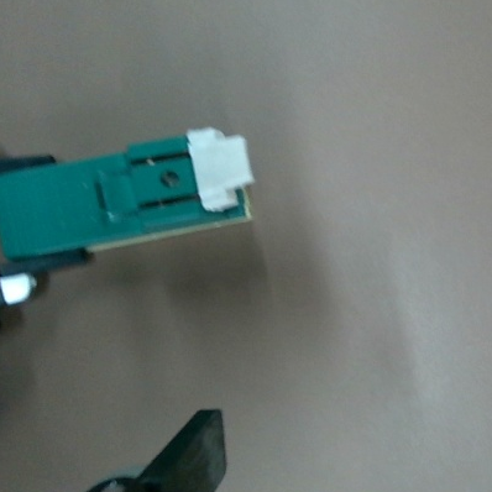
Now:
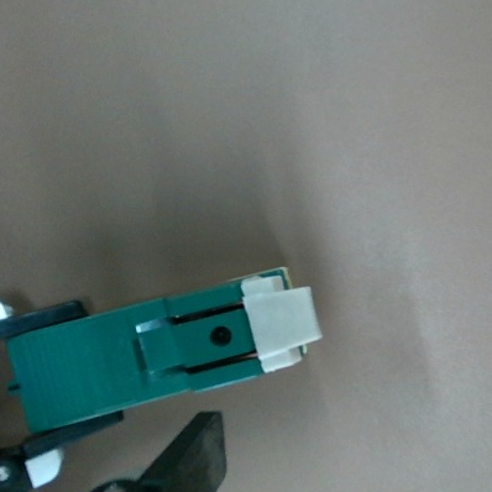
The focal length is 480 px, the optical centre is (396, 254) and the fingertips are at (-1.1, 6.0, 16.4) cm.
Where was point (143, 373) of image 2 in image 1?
[103, 213]
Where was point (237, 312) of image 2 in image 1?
[184, 160]
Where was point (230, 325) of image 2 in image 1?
[178, 170]
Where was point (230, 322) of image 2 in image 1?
[178, 167]
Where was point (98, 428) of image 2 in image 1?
[63, 263]
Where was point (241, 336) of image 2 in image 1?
[186, 179]
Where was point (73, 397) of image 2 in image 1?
[43, 231]
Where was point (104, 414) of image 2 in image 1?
[68, 249]
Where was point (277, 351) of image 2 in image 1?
[215, 190]
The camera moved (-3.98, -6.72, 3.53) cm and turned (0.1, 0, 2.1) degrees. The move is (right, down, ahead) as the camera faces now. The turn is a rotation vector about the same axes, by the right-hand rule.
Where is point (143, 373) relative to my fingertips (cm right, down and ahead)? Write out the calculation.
Match in image 1: (103, 213)
Lens distortion: small
Without the rotation = (103, 213) rotated by (-0.1, 0, -2.1) degrees = (102, 225)
Disparity in y = 225 - 373 = -148 px
Pixels from centre = 225 - 254 = -29 px
Depth = (focal length × move down - pixels from centre × move ahead) / disparity = (480 × (-6.72) - (-29) × 3.53) / (-148) = (-3225.6 - (-102.37)) / (-148) = -3123.23 / (-148) = 21.1 cm
Right of the camera = (x - centre x) × depth / focal length = (143 - 396) × 21.1 / 480 = -11.1 cm
Down from the camera = (y - centre y) × depth / focal length = (373 - 254) × 21.1 / 480 = 5.2 cm
From the fingertips = (right, down, depth) - fingertips = (-11.1, 5.2, 21.1) - (-1.1, 6.0, 16.4) = (-10.0, -0.8, 4.7) cm
Between the fingers? no
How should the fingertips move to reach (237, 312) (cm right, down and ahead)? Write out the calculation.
Match in image 1: (184, 160)
Lens distortion: small
Without the rotation = (184, 160) rotated by (-0.1, 0, -2.1) degrees = (181, 169)
Disparity in y = 169 - 312 = -143 px
Pixels from centre = 169 - 254 = -85 px
Depth = (focal length × move down - pixels from centre × move ahead) / disparity = (480 × (-6.72) - (-85) × 3.53) / (-143) = (-3225.6 - (-300.05)) / (-143) = -2925.55 / (-143) = 20.5 cm
Right of the camera = (x - centre x) × depth / focal length = (237 - 396) × 20.5 / 480 = -6.8 cm
Down from the camera = (y - centre y) × depth / focal length = (312 - 254) × 20.5 / 480 = 2.5 cm
From the fingertips = (right, down, depth) - fingertips = (-6.8, 2.5, 20.5) - (-1.1, 6.0, 16.4) = (-5.7, -3.5, 4.1) cm
Between the fingers? no
